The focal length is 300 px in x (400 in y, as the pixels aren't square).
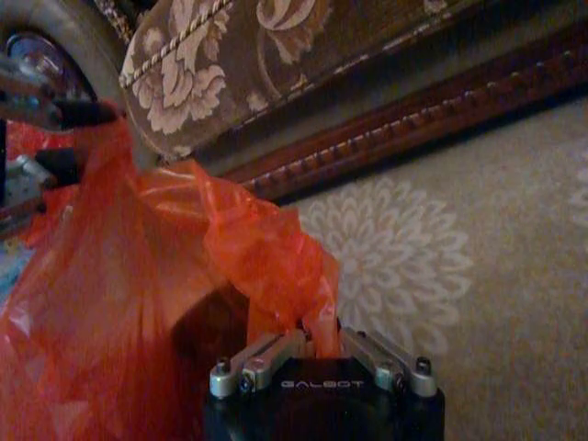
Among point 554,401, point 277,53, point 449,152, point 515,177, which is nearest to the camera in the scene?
point 554,401

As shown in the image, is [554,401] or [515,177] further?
[515,177]

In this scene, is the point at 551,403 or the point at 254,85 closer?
the point at 551,403

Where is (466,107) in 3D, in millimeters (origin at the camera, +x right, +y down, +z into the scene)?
(342, -179, 596)

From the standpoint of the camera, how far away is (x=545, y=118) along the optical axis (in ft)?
2.072

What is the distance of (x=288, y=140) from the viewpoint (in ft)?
2.251

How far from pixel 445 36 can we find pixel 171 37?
1.653 feet

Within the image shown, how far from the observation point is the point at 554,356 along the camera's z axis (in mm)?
394

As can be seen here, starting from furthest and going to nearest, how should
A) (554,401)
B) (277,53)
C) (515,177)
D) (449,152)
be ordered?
(449,152)
(515,177)
(277,53)
(554,401)

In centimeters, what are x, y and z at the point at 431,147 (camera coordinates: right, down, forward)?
(33.4, -14.7, 73.4)

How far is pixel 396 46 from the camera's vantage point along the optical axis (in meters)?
0.487

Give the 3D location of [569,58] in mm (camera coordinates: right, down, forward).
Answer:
(498, -231, 542)

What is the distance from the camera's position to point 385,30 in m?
0.471

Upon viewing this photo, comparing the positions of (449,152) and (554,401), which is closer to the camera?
(554,401)

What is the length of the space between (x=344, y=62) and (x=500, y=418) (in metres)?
0.449

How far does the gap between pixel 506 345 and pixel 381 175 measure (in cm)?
40.9

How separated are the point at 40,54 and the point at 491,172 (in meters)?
0.969

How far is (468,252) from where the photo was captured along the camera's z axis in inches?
21.11

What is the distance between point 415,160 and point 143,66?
618 millimetres

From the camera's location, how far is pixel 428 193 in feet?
2.153

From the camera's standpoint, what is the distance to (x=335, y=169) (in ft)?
2.277

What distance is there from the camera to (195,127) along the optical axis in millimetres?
592

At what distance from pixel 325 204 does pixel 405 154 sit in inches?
8.80
